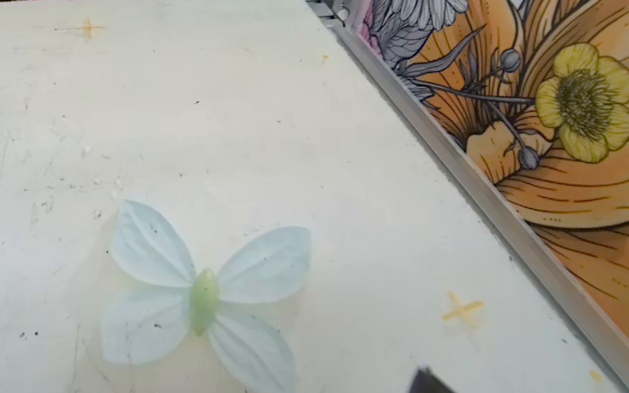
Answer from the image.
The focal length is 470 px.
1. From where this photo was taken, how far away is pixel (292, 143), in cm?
30.3
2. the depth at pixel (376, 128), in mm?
330
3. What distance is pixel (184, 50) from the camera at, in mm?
337
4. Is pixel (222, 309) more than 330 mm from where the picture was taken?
No.
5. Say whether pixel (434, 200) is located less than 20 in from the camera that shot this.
Yes.
